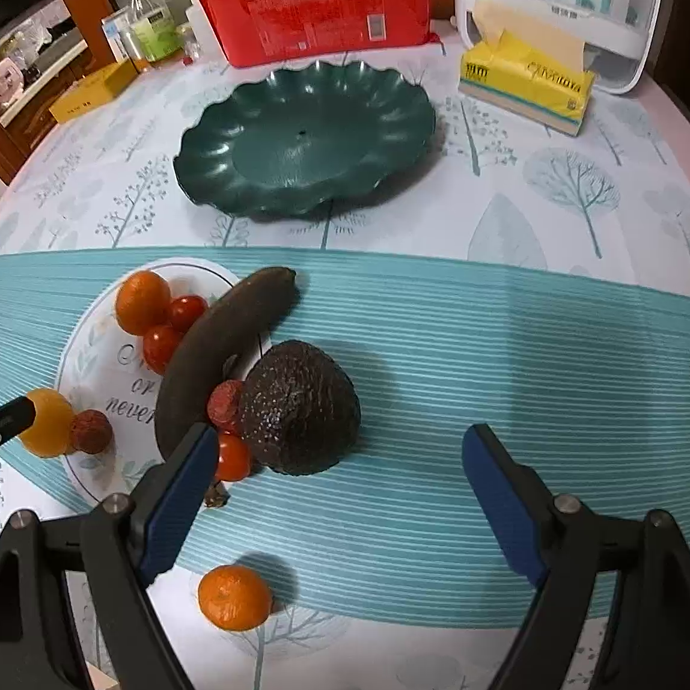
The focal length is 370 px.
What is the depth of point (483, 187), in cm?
25.9
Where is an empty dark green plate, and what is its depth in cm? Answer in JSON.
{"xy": [306, 140], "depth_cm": 30.0}
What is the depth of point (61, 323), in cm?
26.8
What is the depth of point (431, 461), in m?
0.187
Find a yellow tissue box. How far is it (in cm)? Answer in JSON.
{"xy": [526, 86], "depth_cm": 26.3}
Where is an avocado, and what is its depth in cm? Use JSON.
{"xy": [300, 414], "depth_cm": 15.6}
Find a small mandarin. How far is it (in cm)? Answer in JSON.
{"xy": [235, 598], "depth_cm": 13.9}
